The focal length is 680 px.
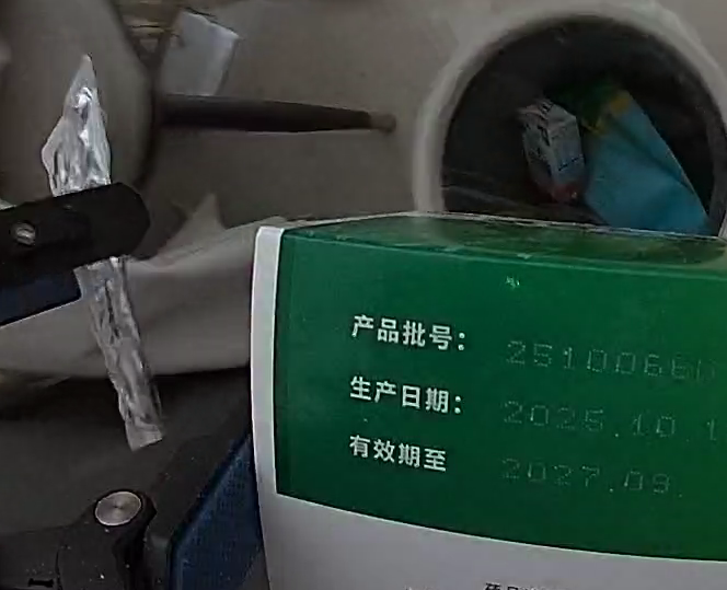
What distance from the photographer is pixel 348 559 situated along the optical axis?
9.7 cm

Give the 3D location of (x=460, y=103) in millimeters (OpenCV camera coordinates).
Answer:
(72, -145, 494)

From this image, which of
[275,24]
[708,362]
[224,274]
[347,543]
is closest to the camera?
[708,362]

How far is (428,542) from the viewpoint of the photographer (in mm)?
91

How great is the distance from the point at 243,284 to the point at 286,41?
37.2 cm

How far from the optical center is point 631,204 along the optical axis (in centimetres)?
56.0

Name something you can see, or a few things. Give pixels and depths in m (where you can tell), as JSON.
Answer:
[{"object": "bin", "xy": [584, 130], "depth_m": 0.558}, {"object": "box", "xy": [562, 459], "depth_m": 0.082}, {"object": "foil pack", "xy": [107, 273]}]

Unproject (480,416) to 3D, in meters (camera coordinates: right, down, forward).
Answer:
(0.015, 0.016, 0.086)

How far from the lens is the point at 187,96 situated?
0.520 meters

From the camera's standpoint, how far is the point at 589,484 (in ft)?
0.267

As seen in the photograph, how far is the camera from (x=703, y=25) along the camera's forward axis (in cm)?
58.0

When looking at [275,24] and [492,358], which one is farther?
[275,24]

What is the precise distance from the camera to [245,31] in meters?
0.916

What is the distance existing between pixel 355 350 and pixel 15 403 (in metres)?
0.577

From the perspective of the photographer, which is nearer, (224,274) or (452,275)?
(452,275)

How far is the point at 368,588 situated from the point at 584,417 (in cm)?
4.4

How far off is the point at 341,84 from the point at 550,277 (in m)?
0.804

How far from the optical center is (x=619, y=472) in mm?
80
